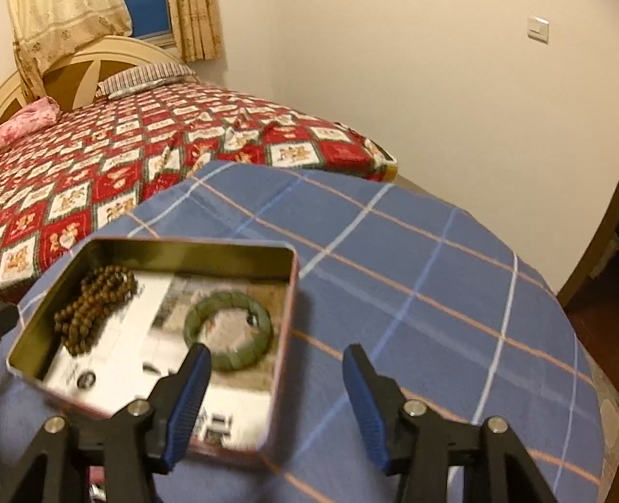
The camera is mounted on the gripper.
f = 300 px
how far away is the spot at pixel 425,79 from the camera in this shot About 1136 mm
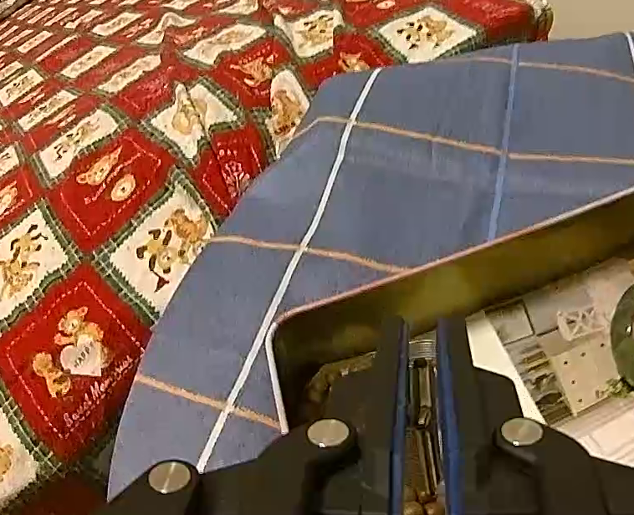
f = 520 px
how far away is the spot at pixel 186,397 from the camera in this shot About 217 mm
